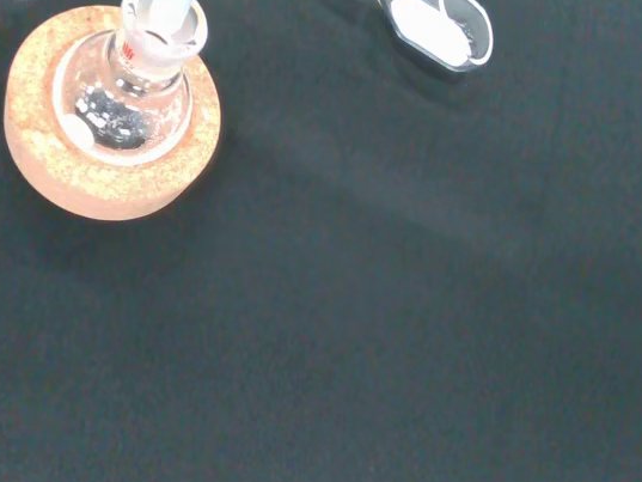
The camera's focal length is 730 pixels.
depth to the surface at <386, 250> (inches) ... 13.8
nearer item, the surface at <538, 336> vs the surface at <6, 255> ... surface at <6, 255>
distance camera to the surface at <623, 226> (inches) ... 16.6
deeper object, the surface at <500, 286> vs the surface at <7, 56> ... surface at <500, 286>
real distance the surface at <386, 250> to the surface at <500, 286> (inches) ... 2.7
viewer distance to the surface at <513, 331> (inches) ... 14.7
